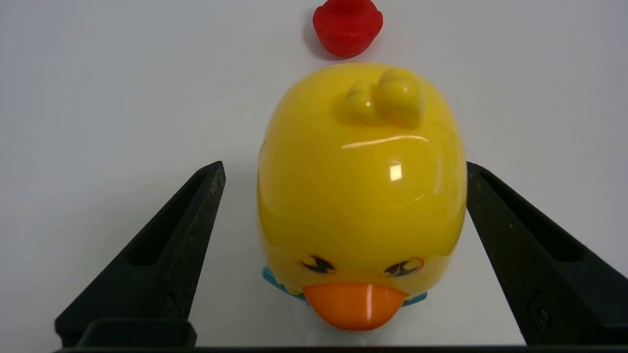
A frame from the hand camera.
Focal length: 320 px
The depth gap between the yellow duck toy @ [363, 196] and the farther point at [27, 159] is fourteen centimetres.
Along the camera's viewing axis, the point at [280, 43] is twenty-three centimetres out.
Looking through the camera, the point at [490, 161] is about eighteen centimetres away.
